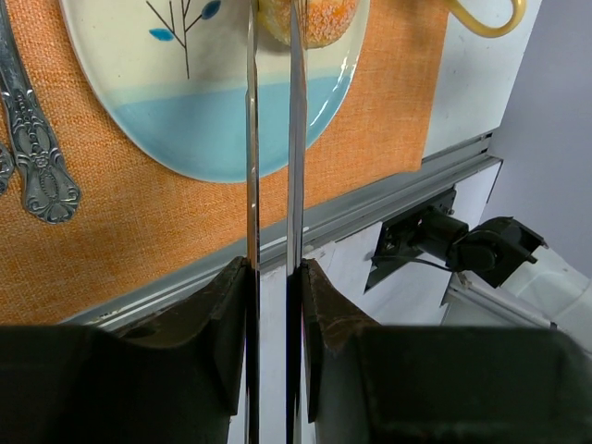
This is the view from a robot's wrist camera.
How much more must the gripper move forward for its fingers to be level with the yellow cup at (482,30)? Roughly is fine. 0.22 metres
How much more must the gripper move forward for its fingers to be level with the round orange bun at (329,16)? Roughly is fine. 0.14 metres
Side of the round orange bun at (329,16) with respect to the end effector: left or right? right
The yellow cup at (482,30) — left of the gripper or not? nope
